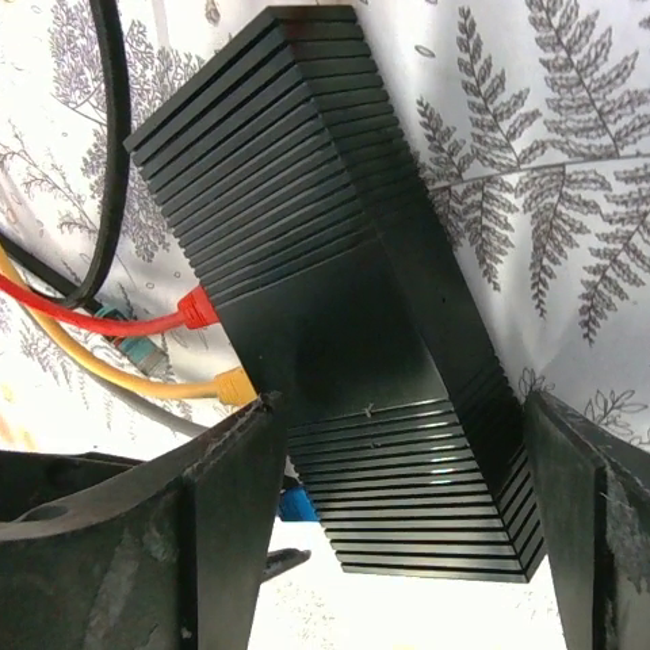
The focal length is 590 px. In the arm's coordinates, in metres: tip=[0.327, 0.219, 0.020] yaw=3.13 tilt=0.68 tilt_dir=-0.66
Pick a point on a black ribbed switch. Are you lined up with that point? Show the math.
Black ribbed switch: at (274, 161)
Where the gripper would land if lowered straight down: (405, 403)
Error right in the picture ≈ -0.031 m
Error up in the picture ≈ 0.058 m
Picture right, in the arm's axes = (cos(yaw), sin(yaw)) = (cos(3.13), sin(3.13)) = (-1.000, 0.012)
Picture up, in the arm's axes = (-sin(yaw), cos(yaw)) = (-0.012, -1.000)
Move = error right × picture right + error up × picture up = -0.031 × (-1.000, 0.012) + 0.058 × (-0.012, -1.000) = (0.030, -0.058) m
Target = tip + move = (0.327, 0.219) + (0.030, -0.058) = (0.357, 0.161) m
Length of the move = √(0.030² + (-0.058)²) = 0.065 m
Lined up (within 0.02 m)? 0.065 ≥ 0.02, so no
